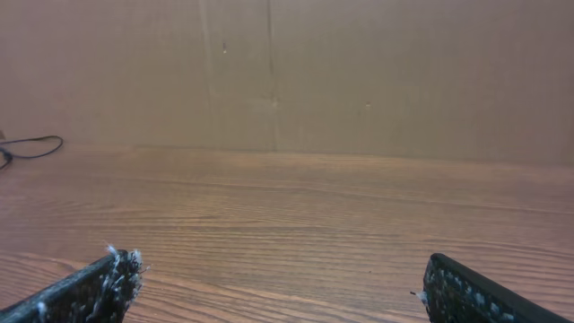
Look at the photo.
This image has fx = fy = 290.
I'd like the distance from the camera to the spot at (152,222). (Unit: mm)
Depth: 436 mm.
Length of the straight line joining the spot at (310,293) and the spot at (315,157)? (Unit: mm)
approx 350 mm
Quick one: how much further out is the spot at (315,157) than the spot at (435,208)? (Unit: mm)
About 187 mm further away.
Depth to the spot at (174,21), please. (Unit: mm)
Maybe 600 mm.
What's the distance between the spot at (435,208) and the spot at (526,248)? (Unit: mm)
I'd say 114 mm.
what is distance of the spot at (416,100) to the camera
(Unit: mm)
Depth: 557 mm.
How far from the camera would you say the spot at (526,248) is? (Unit: mm)
About 351 mm from the camera.
Work out how far the spot at (174,21) is from the spot at (152,222). (Unit: mm)
About 418 mm apart.
